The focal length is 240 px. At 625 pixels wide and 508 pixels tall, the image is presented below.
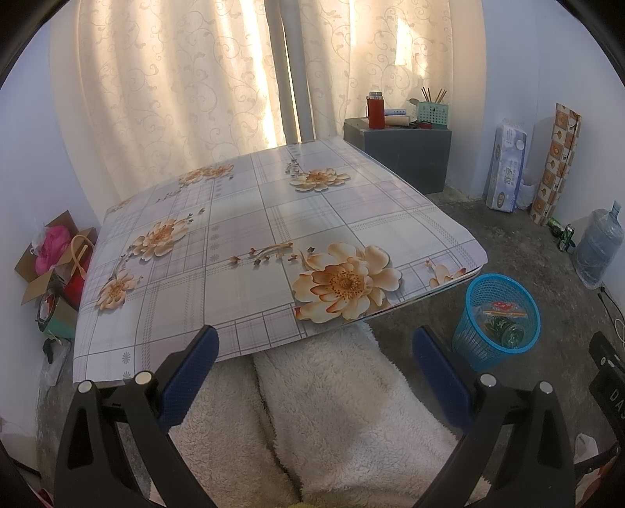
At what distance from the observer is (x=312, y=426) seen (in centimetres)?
17.1

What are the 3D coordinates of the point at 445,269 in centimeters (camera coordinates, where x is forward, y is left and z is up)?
(24.8, -15.2, -0.7)

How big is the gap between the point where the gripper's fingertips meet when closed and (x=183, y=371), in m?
0.075

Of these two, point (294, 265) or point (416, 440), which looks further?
point (294, 265)

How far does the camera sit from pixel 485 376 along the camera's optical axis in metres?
0.062

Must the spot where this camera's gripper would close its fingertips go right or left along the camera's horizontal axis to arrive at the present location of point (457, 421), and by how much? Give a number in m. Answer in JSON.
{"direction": "right", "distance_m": 0.050}

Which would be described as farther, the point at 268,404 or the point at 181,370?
the point at 268,404

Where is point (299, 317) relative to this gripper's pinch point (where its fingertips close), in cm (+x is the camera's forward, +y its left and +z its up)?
(9.7, 1.3, -1.6)

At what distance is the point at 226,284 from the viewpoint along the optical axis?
0.268 m

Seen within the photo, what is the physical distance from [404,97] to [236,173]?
123.3 centimetres

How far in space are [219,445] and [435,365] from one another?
0.195 metres

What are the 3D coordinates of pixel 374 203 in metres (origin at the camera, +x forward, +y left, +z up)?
(0.362, -0.096, 0.094)

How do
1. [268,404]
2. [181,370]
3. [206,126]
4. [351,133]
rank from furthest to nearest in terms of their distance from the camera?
[351,133] → [206,126] → [268,404] → [181,370]

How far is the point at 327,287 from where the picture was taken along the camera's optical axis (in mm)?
248

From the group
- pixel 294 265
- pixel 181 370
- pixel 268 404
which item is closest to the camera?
pixel 181 370

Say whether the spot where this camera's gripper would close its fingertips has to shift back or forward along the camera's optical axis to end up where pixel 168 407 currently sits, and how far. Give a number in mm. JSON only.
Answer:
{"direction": "back", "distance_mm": 73}

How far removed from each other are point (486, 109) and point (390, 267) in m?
1.301

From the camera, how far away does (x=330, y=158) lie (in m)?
0.513

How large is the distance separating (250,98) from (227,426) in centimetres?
122.7

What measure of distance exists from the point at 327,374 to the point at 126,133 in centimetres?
140.8

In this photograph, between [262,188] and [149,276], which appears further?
[262,188]

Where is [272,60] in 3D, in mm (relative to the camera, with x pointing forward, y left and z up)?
(828, 192, 957)

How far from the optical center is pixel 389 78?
1025mm

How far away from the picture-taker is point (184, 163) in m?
1.041

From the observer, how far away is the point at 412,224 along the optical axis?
1.022ft

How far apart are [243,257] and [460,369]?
27.6 cm

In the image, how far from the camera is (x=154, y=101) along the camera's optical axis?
2.561ft
